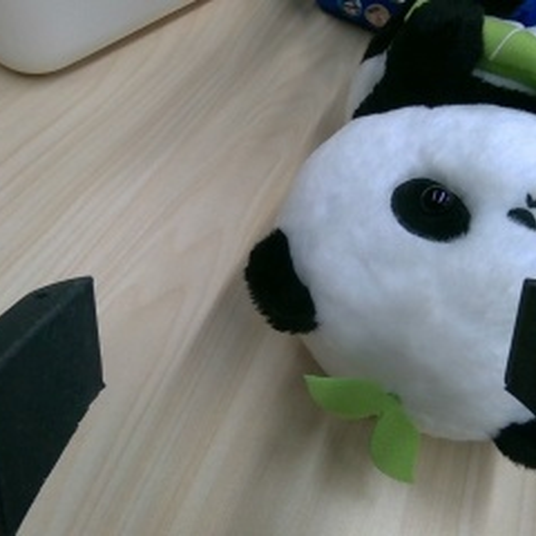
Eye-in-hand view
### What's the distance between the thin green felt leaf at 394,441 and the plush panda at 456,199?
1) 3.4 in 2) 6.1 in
1

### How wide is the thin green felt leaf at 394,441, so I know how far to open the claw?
0.7 in.

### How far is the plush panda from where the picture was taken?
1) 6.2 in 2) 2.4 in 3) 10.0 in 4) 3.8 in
1

